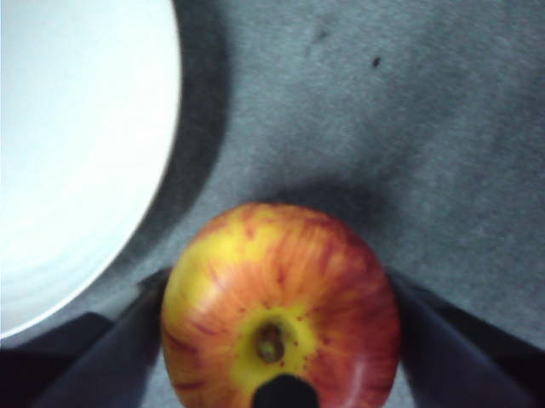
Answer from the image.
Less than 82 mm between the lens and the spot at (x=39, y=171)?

No

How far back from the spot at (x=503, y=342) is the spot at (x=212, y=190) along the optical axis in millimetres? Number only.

78

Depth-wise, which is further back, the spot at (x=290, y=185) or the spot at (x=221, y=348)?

spot at (x=290, y=185)

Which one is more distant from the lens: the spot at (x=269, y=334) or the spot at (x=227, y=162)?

spot at (x=227, y=162)

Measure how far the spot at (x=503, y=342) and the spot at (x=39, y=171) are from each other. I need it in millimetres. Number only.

178

